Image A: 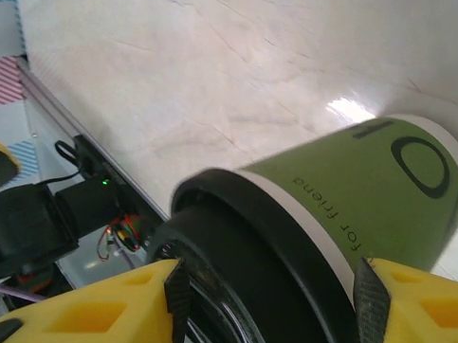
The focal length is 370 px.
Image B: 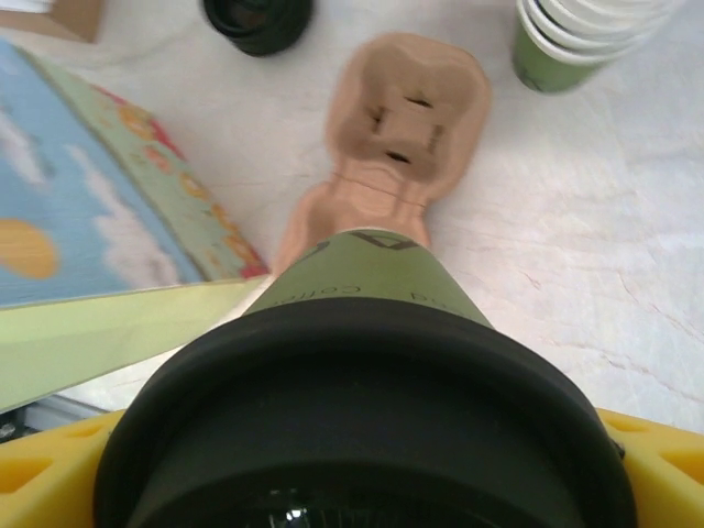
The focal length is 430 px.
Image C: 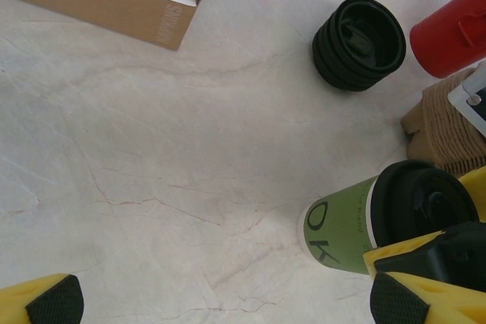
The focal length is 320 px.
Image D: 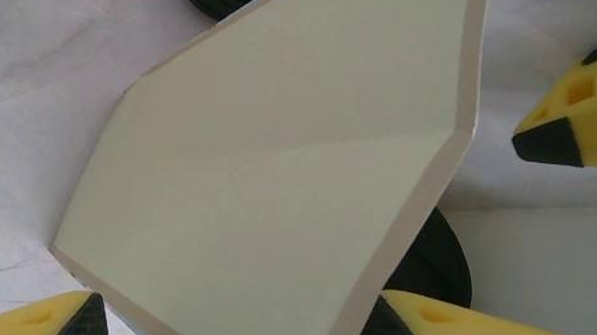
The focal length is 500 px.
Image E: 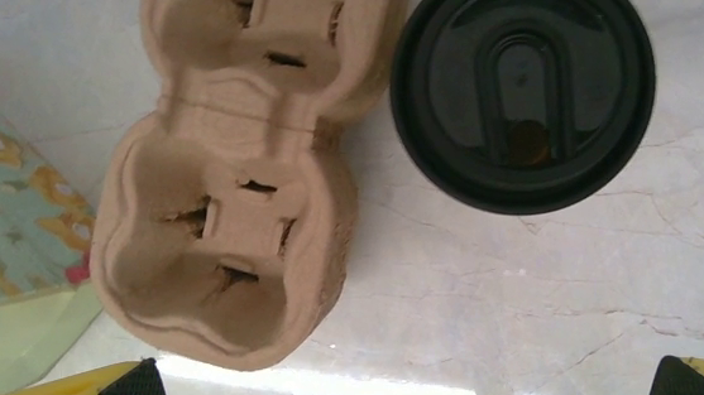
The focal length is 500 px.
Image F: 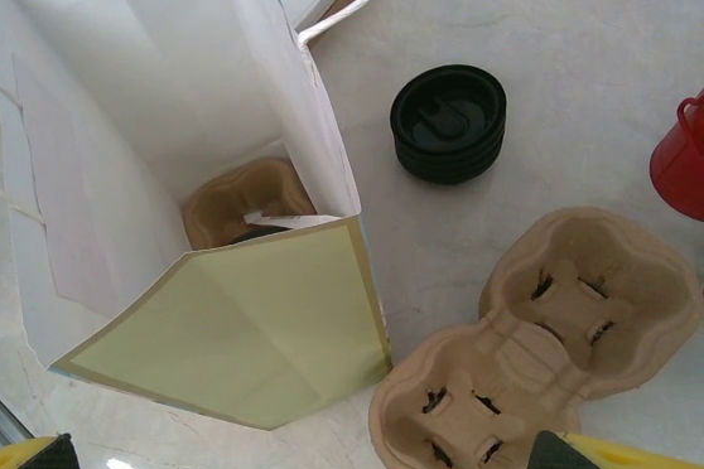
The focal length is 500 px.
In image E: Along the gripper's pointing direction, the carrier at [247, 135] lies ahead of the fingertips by thirteen centimetres.
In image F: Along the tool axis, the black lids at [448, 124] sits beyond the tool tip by thirty-six centimetres.
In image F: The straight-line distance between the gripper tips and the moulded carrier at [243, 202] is thirty-seven centimetres.
